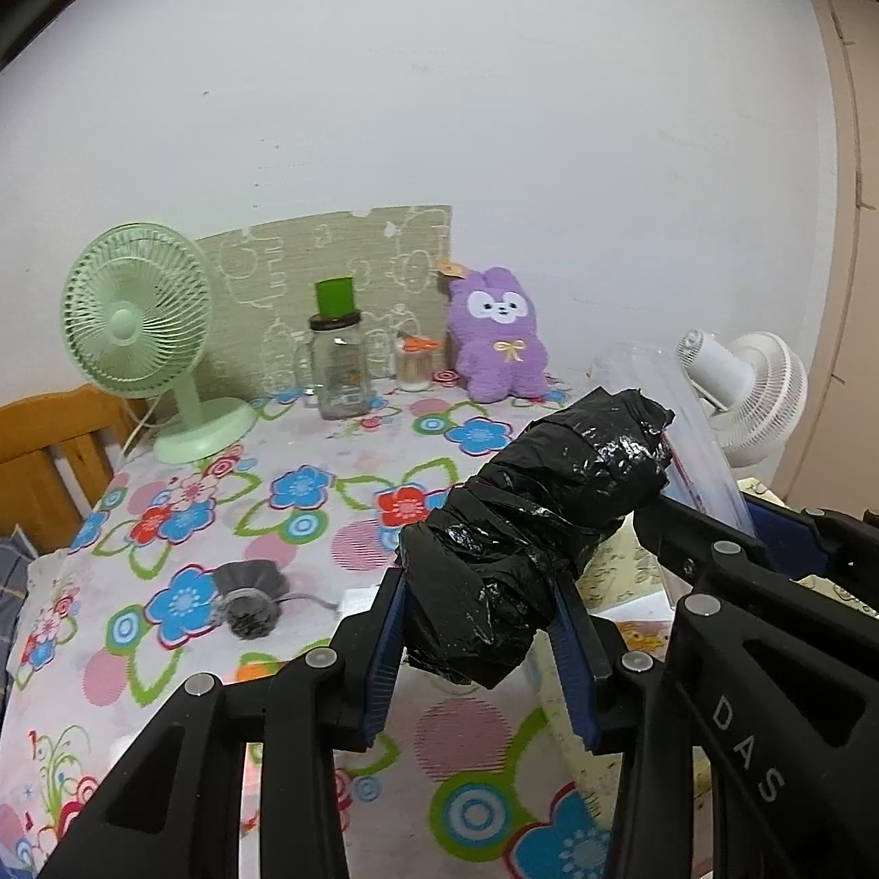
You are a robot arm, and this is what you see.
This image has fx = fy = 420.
Measure the width of the purple plush from the image.
a: 22.7 cm
b: 11.7 cm
b: 11.7 cm
How wide do my fingers need to spread to hold the black plastic bag roll?
a: 4.2 cm
b: 1.9 cm
a: 4.2 cm
Now find how far the green fan at pixel column 138, row 346 is from the black plastic bag roll at pixel column 483, row 562.
a: 24.6 cm
b: 46.7 cm
b: 46.7 cm
